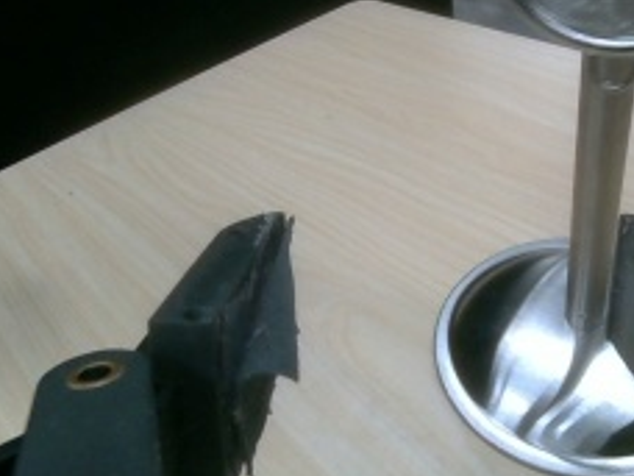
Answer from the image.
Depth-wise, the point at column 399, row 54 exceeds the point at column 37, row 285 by 5.5 inches.
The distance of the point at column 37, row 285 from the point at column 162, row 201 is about 3.9 inches.
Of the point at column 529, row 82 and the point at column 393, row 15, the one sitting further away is the point at column 393, row 15.
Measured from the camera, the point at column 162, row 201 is 18.4 inches away.
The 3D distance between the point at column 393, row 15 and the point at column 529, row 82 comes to 8.2 inches.
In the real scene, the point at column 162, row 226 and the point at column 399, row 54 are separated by 11.0 inches, point to point.
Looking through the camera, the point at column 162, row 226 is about 17.5 inches away.
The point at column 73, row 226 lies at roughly 18.4 inches from the camera.
